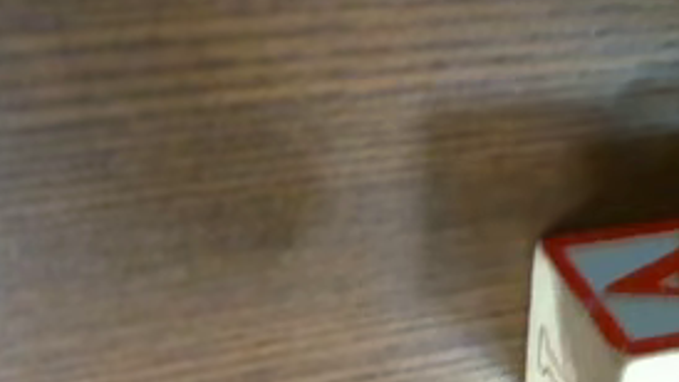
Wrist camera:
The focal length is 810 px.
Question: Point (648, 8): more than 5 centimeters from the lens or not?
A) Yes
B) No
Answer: A

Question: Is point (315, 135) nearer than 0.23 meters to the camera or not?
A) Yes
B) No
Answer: A

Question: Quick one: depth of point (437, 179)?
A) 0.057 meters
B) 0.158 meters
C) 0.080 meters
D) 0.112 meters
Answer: D

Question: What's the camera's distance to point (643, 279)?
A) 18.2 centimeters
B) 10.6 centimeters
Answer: B

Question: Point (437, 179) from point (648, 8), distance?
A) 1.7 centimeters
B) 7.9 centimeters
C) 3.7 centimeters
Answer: C

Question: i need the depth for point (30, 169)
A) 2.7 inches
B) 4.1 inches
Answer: B

